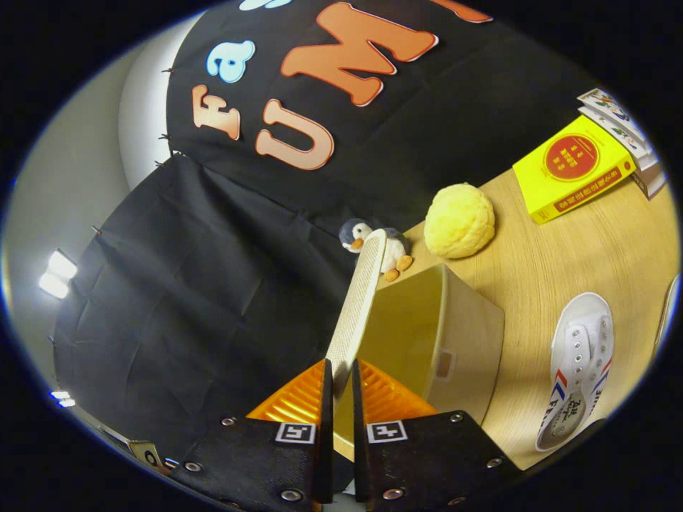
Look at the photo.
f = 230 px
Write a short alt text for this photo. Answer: A robot gripper holds the lid of a cream-coloured box on a wooden table with a plush penguin, a shoe and books nearby.
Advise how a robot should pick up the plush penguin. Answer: Grasp its soft body gently
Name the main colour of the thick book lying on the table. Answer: Bright yellow
Is the camera closer to pixel (334, 244) than to the cream-yellow plastic storage box located at (447, 334)? (Y/N) Answer: N
